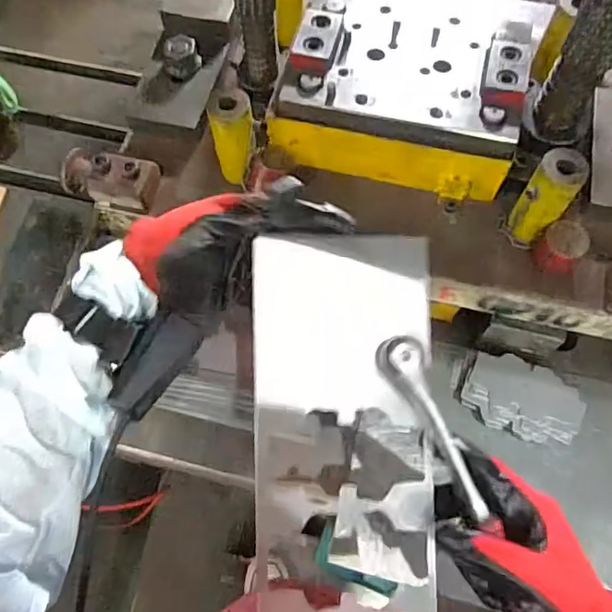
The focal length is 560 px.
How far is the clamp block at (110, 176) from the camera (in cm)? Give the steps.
Opposite edges: (61, 165), (158, 189)
Physical size across the line of sight ≈ 10.0 cm
Size in the image = sqrt((158 - 61)^2 + (189 - 165)^2) = 100 px
Distance from the camera = focal length * physical size / size in the image = 560 * 10.0 / 100 = 56.0 cm
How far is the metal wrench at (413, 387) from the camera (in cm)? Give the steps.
Opposite edges: (403, 335), (479, 524)
Physical size across the line of sight ≈ 13.5 cm
Size in the image = sqrt((479 - 403)^2 + (524 - 335)^2) = 204 px
Distance from the camera = focal length * physical size / size in the image = 560 * 13.5 / 204 = 37.1 cm
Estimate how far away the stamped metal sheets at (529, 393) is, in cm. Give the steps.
Opposite edges: (457, 371), (583, 420)
Physical size across the line of sight ≈ 14.6 cm
Size in the image = sqrt((583 - 457)^2 + (420 - 371)^2) = 135 px
Distance from the camera = focal length * physical size / size in the image = 560 * 14.6 / 135 = 60.6 cm
